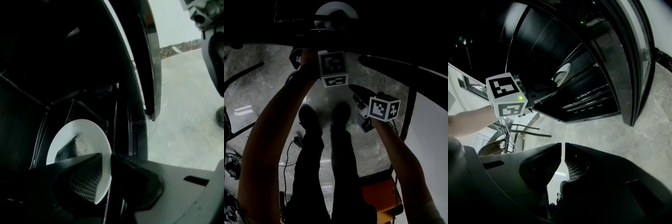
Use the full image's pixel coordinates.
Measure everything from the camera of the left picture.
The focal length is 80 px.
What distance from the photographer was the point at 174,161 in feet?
0.795

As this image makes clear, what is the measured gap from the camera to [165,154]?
10.54 inches

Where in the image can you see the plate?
(84, 135)

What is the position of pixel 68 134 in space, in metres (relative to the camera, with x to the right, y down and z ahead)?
(-0.080, 0.041, 0.139)

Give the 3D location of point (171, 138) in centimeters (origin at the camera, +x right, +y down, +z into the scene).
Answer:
(23.4, 10.1, 28.8)

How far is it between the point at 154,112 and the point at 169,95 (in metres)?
0.191

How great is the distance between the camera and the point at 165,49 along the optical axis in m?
0.435

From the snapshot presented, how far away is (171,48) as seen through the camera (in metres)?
0.425

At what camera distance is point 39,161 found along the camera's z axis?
0.167 m

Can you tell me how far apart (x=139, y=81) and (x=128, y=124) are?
11.7 cm

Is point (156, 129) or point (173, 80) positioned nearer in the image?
point (156, 129)

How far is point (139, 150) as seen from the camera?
0.875ft

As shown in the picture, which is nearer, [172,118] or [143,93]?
[143,93]

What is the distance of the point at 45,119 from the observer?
0.228 m

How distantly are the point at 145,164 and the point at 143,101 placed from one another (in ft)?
0.731

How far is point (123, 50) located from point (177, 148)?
0.355 meters

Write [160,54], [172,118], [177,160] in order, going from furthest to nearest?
1. [172,118]
2. [177,160]
3. [160,54]

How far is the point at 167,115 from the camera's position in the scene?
335mm
